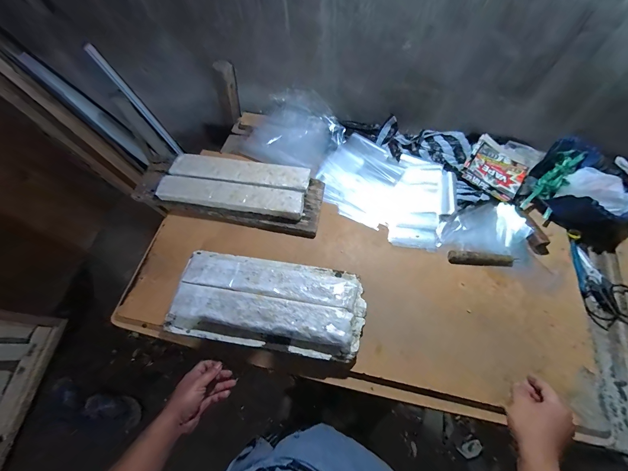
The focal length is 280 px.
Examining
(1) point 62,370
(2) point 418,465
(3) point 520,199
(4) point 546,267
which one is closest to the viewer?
(4) point 546,267

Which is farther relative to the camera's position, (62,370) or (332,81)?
(62,370)

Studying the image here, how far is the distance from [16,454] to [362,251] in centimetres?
166.5

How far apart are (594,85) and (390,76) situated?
443 mm

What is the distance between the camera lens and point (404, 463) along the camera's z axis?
3.611ft

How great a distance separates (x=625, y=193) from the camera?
66.6 centimetres

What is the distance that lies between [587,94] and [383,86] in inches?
18.05

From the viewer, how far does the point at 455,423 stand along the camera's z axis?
1.149m

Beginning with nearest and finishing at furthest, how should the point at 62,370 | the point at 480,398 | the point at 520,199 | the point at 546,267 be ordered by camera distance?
the point at 480,398 < the point at 546,267 < the point at 520,199 < the point at 62,370

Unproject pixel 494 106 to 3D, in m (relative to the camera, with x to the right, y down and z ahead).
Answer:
(0.469, -0.335, 0.719)

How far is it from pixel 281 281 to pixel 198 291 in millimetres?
172

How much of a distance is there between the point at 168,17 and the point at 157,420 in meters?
0.951

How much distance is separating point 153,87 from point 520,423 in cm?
132.6

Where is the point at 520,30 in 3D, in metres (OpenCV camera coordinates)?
(0.419, -0.418, 0.562)

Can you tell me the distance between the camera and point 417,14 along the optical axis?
1.903 feet

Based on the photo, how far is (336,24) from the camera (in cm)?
62.0

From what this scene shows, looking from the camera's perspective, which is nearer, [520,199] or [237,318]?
[237,318]

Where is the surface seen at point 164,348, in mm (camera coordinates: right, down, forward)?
(-772, 585, 1423)

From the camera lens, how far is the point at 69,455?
1128mm

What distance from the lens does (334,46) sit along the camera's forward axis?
663mm

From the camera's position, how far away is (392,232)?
70.8 centimetres

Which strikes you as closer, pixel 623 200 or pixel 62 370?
pixel 623 200

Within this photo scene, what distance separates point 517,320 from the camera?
59.9 cm
